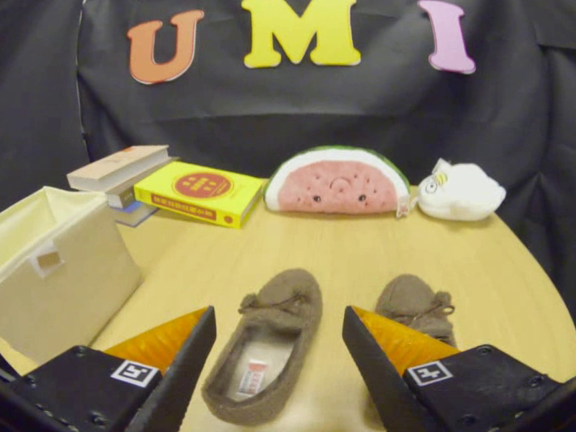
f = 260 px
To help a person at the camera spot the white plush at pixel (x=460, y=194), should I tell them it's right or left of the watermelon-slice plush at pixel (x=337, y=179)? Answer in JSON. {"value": "right"}
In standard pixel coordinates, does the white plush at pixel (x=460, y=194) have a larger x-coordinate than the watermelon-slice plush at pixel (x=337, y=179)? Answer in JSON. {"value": "yes"}
